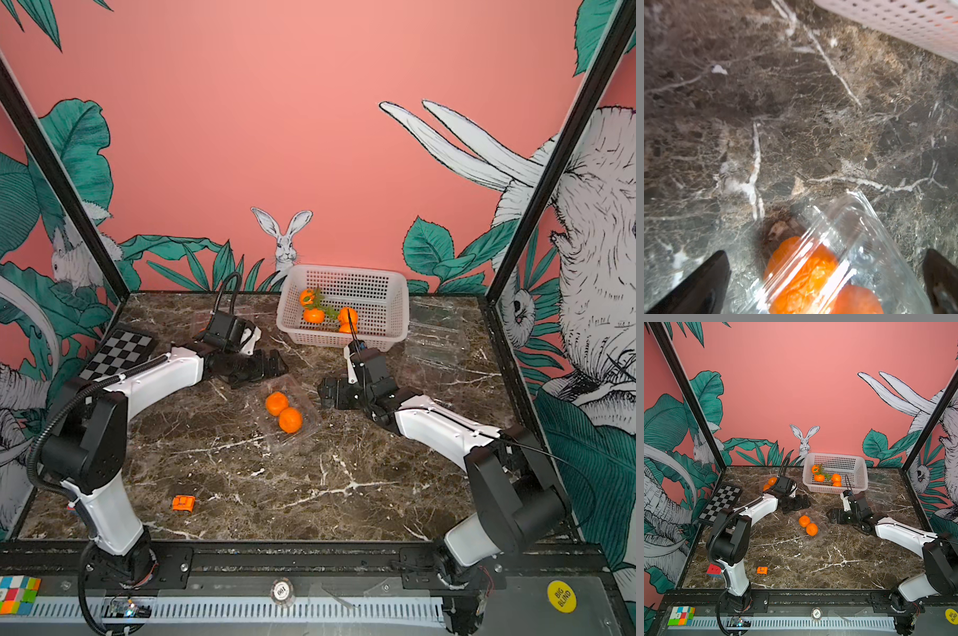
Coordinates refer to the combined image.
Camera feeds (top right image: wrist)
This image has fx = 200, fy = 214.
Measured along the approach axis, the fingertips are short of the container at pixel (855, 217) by 9 centimeters.
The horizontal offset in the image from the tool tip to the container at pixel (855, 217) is 3 centimeters to the right.
